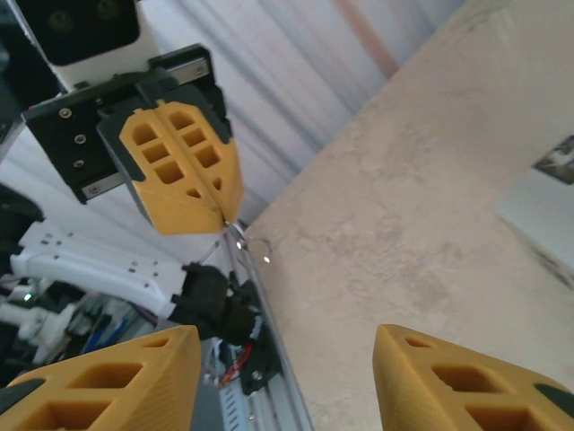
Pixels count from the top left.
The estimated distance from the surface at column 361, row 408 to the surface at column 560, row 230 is 255 mm.
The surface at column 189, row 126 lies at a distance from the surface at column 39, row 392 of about 127 mm.
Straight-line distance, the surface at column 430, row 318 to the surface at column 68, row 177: 353 mm.
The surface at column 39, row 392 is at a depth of 61 mm.
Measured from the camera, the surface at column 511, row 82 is 480 mm away.
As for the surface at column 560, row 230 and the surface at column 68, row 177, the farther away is the surface at column 560, row 230.
